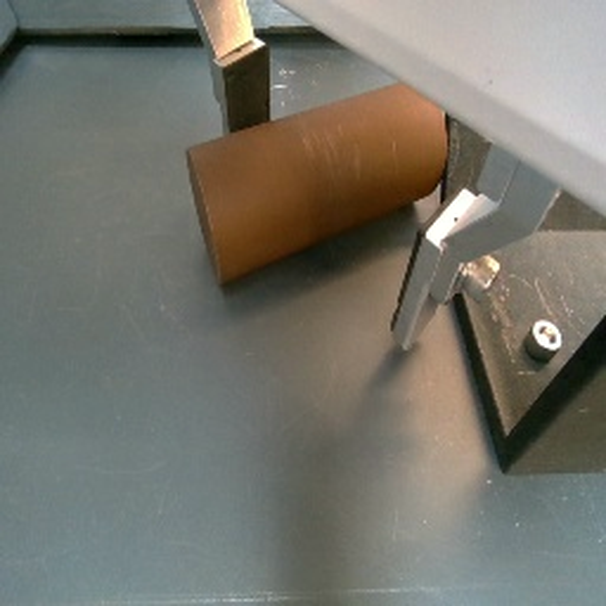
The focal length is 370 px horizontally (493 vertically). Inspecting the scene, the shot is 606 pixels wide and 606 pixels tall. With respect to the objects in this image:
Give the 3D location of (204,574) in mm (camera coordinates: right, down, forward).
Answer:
(-25, 56, 103)

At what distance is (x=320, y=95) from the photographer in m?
0.226

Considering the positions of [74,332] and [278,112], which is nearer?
[74,332]

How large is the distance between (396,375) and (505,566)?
5.3 cm

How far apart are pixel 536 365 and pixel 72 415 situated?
0.160 m

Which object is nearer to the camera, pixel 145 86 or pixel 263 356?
pixel 263 356

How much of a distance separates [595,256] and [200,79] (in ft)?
0.733

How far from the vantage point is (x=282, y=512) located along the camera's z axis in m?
0.111

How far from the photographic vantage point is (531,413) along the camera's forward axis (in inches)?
4.03

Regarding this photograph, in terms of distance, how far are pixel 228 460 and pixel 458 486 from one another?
7.3 centimetres

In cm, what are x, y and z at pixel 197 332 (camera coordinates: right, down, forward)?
(-3.7, 0.8, 14.1)

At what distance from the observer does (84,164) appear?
7.49 inches

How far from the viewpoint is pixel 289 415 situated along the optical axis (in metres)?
0.126

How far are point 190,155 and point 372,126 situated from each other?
0.227ft

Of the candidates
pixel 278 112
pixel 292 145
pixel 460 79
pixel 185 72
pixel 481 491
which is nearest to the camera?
pixel 460 79

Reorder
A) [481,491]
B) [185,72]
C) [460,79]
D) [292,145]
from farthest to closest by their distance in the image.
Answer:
[185,72] > [292,145] > [481,491] > [460,79]

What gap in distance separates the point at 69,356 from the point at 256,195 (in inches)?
3.23

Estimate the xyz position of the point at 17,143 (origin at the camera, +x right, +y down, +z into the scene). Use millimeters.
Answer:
(-150, -66, 198)

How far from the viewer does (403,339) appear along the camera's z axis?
0.436 ft

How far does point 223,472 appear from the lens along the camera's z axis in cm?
11.6

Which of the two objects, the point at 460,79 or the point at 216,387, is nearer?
the point at 460,79

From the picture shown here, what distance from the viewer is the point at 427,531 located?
0.109 m

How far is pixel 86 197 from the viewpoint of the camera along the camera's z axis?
17.8 centimetres
